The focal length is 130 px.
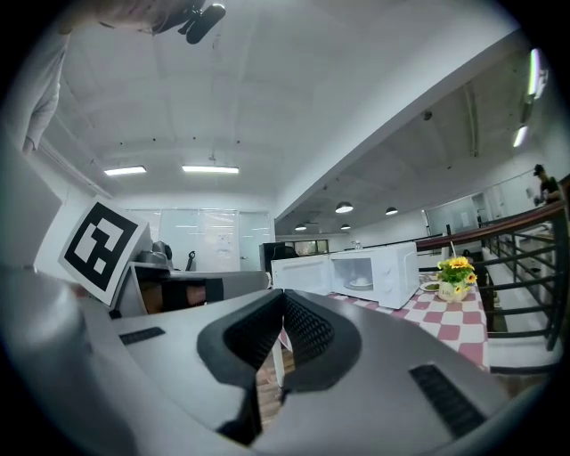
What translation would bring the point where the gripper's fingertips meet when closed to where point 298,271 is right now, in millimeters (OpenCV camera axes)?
(79, 190, 613)

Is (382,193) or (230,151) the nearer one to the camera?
(230,151)

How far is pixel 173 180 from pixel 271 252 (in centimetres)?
391.5

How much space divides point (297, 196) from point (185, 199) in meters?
3.23

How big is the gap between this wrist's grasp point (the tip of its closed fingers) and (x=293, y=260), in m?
0.63

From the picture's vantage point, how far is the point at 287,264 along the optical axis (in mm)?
703

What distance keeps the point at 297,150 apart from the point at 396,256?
2880 mm

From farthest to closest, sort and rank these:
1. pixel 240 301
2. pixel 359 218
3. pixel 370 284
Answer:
pixel 359 218 > pixel 370 284 > pixel 240 301

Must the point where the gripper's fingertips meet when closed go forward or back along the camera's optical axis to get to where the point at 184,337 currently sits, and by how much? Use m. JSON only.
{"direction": "back", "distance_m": 0.066}

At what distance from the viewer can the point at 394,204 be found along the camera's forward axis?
14.005 ft

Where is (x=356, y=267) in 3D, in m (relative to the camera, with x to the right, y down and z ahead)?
(0.508, 0.290, 0.879)

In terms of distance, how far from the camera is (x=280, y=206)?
3.70 m

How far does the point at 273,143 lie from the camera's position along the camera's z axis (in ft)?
9.79

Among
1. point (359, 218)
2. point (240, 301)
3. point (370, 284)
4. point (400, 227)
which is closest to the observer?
point (240, 301)

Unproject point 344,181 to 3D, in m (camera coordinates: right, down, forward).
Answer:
(1.810, -1.427, 3.855)

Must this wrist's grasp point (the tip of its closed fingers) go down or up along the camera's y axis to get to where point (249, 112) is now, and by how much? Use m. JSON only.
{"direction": "up", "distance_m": 2.327}

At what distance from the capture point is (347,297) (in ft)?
2.17

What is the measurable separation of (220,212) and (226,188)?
2.557 ft

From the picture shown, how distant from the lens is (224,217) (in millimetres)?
3702

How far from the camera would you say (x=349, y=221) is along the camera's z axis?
5.85 metres

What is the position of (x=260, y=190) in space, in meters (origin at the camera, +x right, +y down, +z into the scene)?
(-0.798, -1.176, 4.130)

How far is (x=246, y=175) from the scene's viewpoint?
3.85 m

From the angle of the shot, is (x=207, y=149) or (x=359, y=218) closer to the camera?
(x=207, y=149)

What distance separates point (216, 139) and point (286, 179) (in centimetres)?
196.1

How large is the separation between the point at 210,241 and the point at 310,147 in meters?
3.37

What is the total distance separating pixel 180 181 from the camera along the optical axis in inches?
133.56

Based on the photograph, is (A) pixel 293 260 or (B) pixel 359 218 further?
(B) pixel 359 218
